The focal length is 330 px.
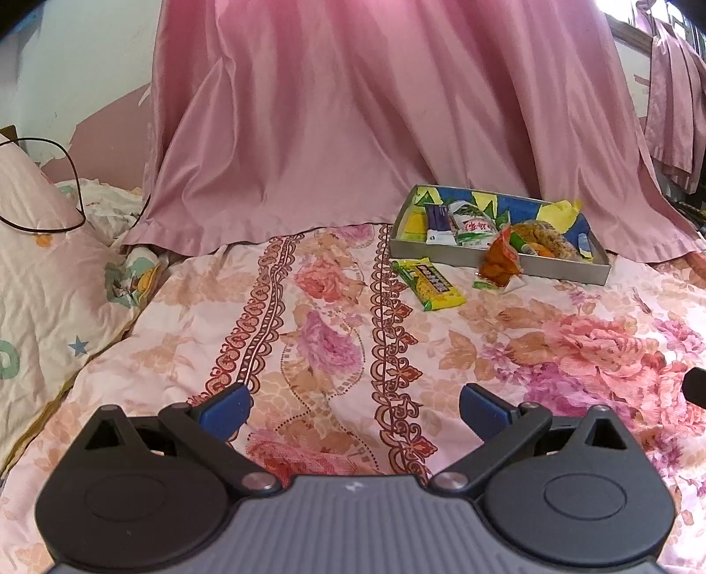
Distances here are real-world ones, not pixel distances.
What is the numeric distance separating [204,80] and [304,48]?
221 millimetres

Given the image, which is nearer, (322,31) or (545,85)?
(545,85)

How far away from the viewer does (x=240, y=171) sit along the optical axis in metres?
0.58

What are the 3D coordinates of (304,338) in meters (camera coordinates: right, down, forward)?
(-0.054, 0.034, 0.352)

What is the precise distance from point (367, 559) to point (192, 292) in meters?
0.45

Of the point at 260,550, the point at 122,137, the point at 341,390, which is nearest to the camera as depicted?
the point at 260,550

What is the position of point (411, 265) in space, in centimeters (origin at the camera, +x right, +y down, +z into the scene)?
(8.0, -5.9, 45.2)

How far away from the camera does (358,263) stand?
1.573 feet

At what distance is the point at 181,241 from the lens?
0.50 metres

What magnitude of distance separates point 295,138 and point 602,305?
0.64 meters

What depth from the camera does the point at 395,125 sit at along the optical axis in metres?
0.59

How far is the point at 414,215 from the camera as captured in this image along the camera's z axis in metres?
0.60

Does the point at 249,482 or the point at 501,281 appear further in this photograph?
the point at 501,281

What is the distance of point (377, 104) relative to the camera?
57.6cm

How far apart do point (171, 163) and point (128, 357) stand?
1.328 feet

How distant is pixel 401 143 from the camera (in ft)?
2.04

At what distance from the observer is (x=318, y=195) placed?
642 millimetres

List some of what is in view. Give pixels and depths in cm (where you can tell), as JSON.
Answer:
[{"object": "pink curtain", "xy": [375, 111], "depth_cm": 59.3}, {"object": "orange snack bag", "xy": [500, 262], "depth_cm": 40.1}, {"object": "shallow grey box", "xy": [547, 264], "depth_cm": 40.7}, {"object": "yellow snack packet", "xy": [429, 283], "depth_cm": 41.0}, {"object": "pillow", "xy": [40, 265]}]
